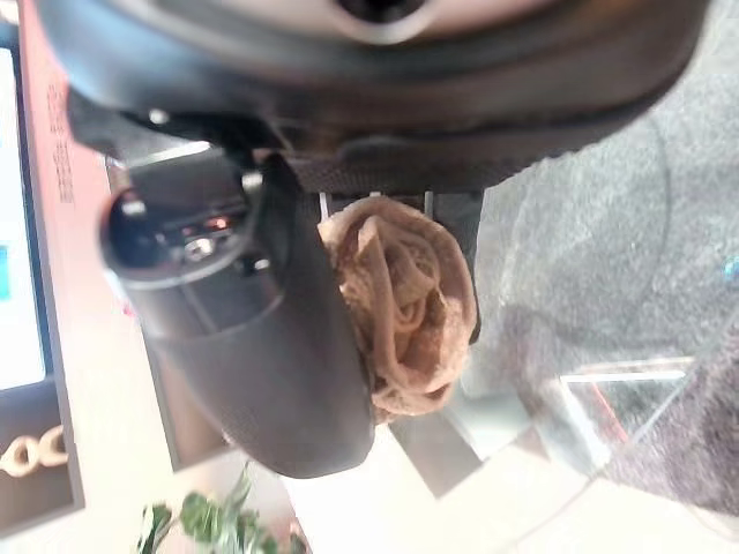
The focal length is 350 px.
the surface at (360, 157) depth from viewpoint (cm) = 7.0
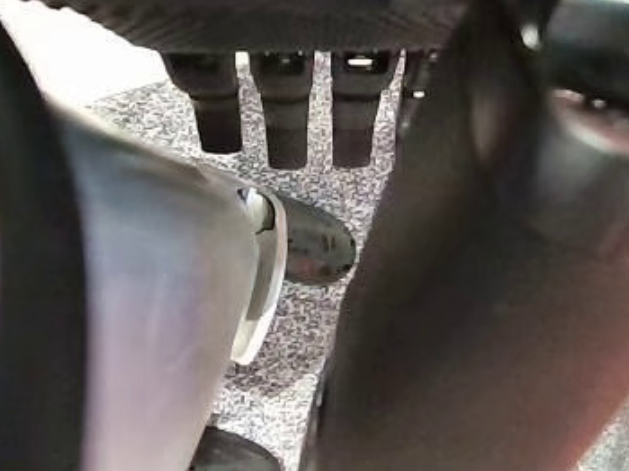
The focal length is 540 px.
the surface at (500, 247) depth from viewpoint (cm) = 6.1
